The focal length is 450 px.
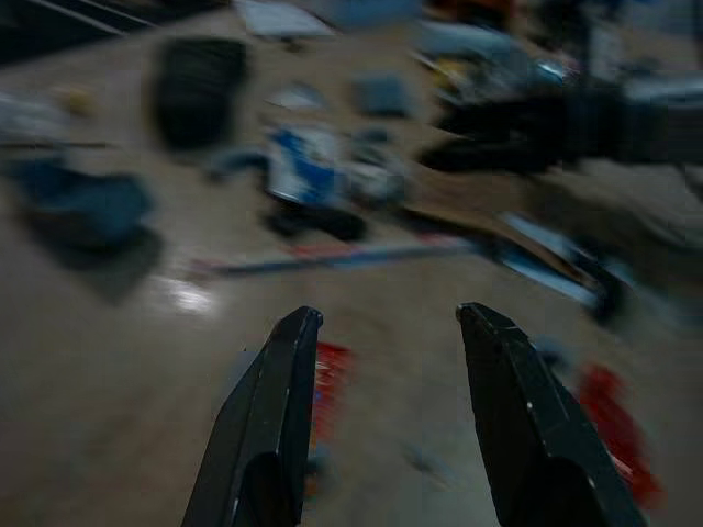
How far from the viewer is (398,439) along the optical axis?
0.671 feet

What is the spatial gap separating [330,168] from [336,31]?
1.176 ft

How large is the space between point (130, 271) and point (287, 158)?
140mm

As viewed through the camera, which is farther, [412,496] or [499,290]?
[499,290]

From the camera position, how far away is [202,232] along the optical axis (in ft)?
0.974

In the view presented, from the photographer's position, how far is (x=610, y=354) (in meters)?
0.247

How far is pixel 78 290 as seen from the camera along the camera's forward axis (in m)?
0.255

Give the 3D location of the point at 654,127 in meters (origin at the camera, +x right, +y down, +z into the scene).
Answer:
(0.189, -0.085, 0.280)

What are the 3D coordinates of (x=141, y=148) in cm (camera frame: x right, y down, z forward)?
(-17.7, -9.2, 36.2)

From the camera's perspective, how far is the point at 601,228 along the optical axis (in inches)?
12.78

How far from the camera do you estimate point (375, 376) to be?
0.746 ft

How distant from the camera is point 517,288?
0.277 meters

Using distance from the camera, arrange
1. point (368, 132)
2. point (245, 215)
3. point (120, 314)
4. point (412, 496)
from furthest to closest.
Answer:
point (368, 132) > point (245, 215) > point (120, 314) > point (412, 496)

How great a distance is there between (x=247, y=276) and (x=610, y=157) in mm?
256

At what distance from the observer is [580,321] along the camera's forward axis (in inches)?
10.31

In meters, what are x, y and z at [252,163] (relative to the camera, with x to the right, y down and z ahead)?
(-0.083, -0.079, 0.355)

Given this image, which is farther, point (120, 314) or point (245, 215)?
point (245, 215)

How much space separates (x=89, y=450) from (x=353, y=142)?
295mm

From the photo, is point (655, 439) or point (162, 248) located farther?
point (162, 248)

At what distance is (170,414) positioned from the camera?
0.205m

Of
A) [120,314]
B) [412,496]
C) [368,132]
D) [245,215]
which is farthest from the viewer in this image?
[368,132]

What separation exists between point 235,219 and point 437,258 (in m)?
0.141
